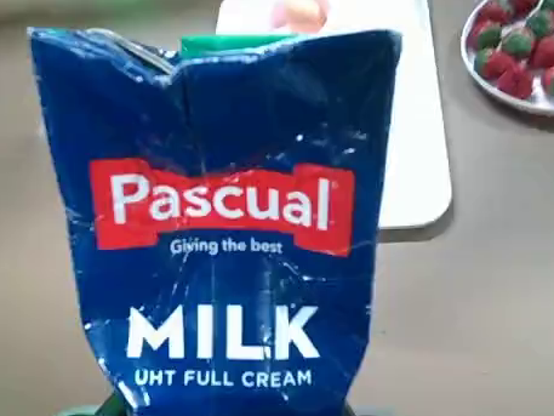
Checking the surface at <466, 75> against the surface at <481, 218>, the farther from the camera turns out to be the surface at <466, 75>.
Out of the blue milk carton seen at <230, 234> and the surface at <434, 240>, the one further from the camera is the surface at <434, 240>.
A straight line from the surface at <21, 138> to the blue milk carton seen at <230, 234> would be 66.7cm long.
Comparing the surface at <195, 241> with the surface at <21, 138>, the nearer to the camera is the surface at <195, 241>.
